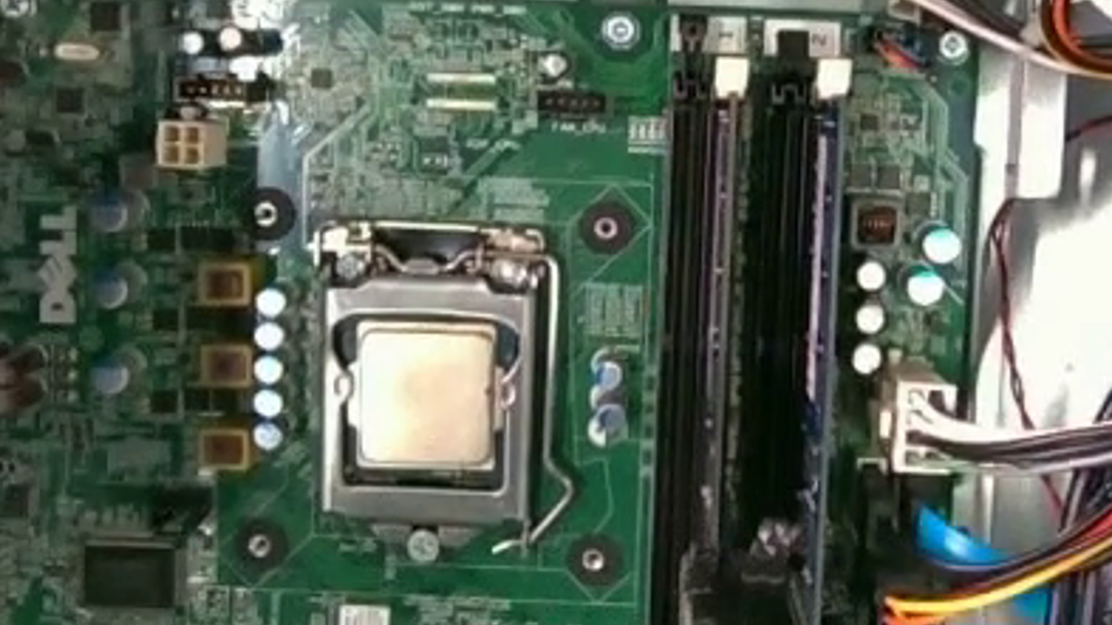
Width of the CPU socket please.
approx. 2 in

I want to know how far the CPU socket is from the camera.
approx. 10 in

